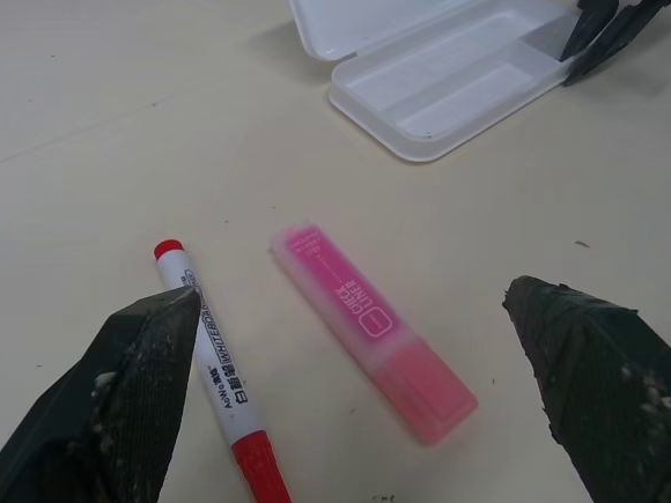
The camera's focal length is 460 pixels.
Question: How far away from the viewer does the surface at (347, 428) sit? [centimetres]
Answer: Around 17.2 centimetres

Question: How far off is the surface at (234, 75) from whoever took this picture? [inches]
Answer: Around 11.8 inches

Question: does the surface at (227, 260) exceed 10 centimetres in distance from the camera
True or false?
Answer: True

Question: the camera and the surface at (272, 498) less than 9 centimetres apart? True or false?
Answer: False

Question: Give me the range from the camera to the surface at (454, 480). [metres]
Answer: Around 0.163 metres

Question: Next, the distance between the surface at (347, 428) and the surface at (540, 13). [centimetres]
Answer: Around 34.7 centimetres

